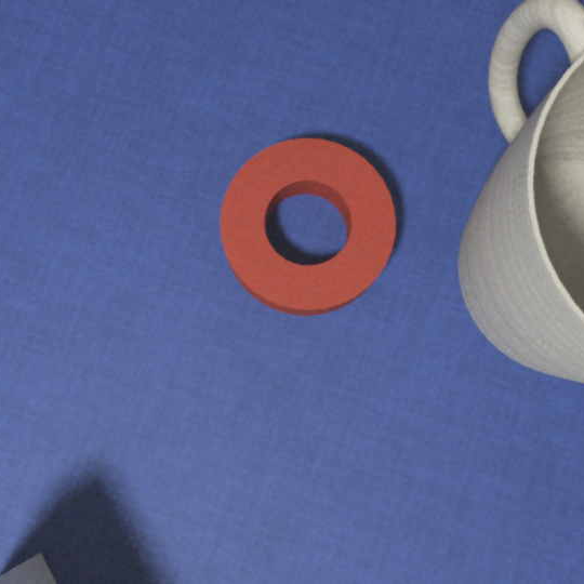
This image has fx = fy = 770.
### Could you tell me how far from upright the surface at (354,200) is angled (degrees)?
about 89°

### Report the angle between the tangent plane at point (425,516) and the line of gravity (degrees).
about 90°

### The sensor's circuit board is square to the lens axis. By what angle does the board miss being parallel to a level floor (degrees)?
about 8°

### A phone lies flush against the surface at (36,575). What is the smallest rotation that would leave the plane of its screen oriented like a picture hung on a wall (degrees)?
about 0°

